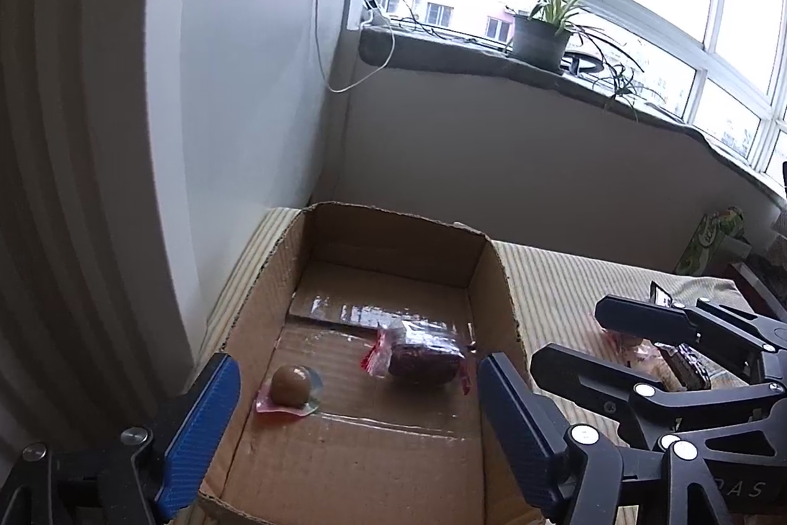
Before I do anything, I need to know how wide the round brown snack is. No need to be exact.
26 millimetres.
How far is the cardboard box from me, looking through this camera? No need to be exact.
204 millimetres.
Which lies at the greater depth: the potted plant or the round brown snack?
The potted plant.
